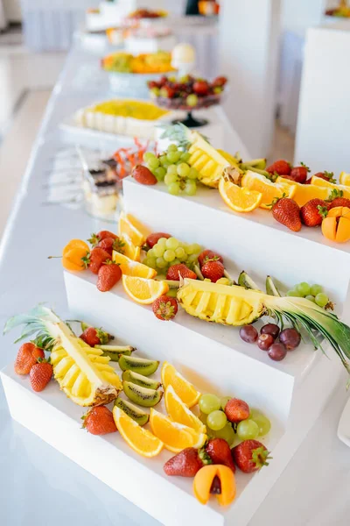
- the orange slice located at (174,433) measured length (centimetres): 7.1
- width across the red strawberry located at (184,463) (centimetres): 3.0
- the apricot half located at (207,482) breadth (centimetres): 4.7
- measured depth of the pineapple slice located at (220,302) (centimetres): 107.9
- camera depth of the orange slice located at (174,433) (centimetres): 101.4
